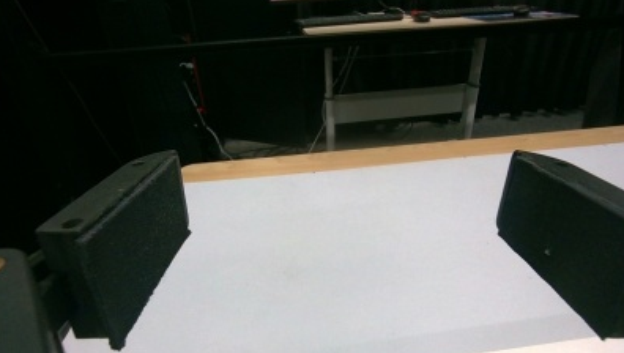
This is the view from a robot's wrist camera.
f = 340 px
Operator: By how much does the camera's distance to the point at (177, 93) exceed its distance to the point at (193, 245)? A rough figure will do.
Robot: approx. 113cm
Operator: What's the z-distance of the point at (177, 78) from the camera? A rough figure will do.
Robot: approx. 143cm
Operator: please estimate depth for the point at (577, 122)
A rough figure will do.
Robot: approx. 253cm
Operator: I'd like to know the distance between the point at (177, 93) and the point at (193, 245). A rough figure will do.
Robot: approx. 128cm
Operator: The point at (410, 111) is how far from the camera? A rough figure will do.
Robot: approx. 198cm
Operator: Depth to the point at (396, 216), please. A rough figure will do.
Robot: approx. 35cm
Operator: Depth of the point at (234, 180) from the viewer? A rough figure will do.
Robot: approx. 45cm
